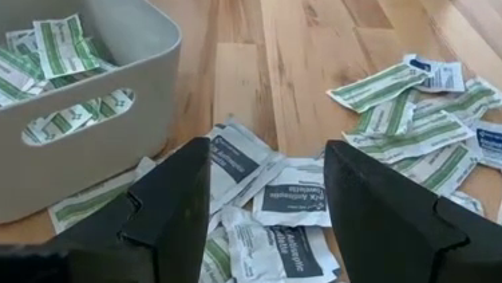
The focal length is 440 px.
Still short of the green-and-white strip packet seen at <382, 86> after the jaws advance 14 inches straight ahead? No.
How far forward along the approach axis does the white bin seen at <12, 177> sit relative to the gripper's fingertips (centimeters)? 9 centimeters.
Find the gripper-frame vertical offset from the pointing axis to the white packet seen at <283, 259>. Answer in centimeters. 10 centimeters down.
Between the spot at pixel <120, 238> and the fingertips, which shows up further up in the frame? The fingertips.
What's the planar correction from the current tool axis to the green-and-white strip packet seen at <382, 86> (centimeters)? 11 centimeters right, 6 centimeters down.
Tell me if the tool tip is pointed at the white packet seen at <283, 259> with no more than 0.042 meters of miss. No.
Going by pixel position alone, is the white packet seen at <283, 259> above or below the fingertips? Below.
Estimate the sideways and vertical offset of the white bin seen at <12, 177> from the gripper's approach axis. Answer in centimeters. 12 centimeters left, 6 centimeters down.
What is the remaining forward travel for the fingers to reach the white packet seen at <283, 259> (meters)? 0.09 meters.
